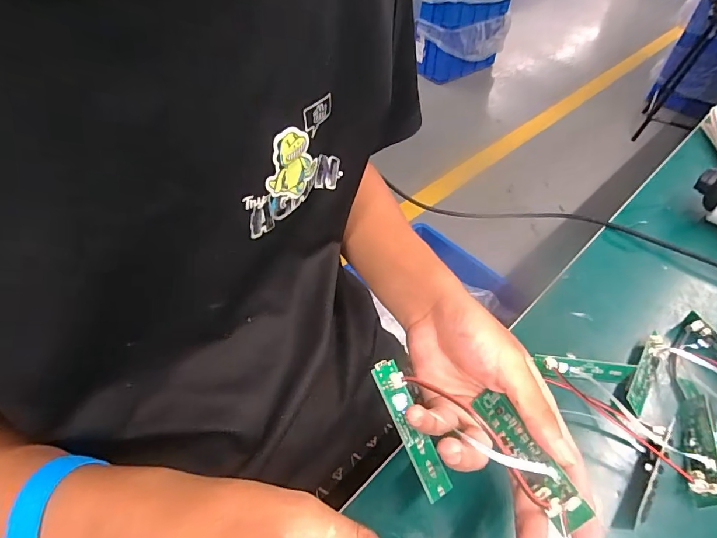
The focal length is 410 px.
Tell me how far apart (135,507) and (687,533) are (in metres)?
0.342

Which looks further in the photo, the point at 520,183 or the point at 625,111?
the point at 625,111

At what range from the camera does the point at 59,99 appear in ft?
0.538

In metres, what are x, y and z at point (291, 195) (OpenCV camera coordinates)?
(-0.045, -0.049, 0.278)

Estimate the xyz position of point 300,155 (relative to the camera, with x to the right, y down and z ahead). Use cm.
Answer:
(-3.7, -7.2, 26.1)

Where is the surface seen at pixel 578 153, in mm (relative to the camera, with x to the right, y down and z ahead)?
(1068, -559, 1986)

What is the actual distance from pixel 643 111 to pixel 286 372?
99.46 inches

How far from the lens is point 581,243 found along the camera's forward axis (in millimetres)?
474

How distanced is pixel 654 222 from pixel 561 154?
66.97 inches

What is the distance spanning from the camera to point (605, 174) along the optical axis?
1893 mm

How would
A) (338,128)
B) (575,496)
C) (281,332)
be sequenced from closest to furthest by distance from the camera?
(575,496) → (338,128) → (281,332)

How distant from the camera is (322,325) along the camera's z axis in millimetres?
330

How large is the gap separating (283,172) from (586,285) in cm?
34.1

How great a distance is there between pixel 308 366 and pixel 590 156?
211.0cm

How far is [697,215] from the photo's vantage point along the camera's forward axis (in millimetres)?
488

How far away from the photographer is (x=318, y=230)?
331mm

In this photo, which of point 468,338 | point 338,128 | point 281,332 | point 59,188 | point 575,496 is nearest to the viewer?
point 59,188

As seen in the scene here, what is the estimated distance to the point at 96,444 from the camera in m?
0.261

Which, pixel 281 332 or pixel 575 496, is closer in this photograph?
pixel 575 496

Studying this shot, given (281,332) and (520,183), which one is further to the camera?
(520,183)

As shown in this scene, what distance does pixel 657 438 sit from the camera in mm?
292

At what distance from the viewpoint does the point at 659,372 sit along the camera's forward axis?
0.350m

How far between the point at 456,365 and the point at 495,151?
6.513 ft
